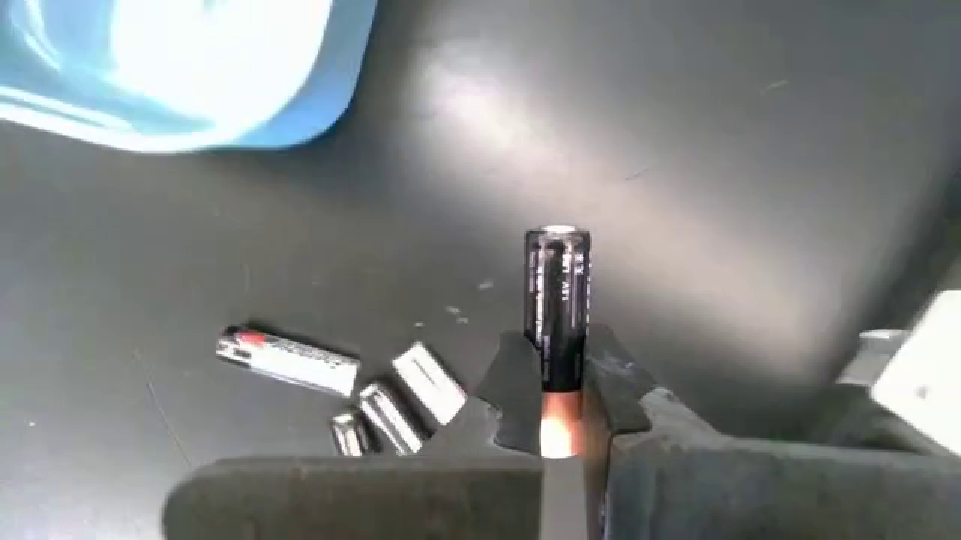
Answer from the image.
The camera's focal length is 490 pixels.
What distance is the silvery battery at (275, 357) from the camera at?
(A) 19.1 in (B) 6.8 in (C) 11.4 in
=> (B)
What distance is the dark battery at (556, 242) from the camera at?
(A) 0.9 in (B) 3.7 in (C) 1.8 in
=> (B)
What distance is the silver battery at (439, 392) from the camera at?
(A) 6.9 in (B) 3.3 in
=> (A)
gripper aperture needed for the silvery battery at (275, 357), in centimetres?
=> 1.4 cm
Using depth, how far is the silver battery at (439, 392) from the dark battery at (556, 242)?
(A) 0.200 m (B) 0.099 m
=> (B)
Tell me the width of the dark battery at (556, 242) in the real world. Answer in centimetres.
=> 1.2 cm
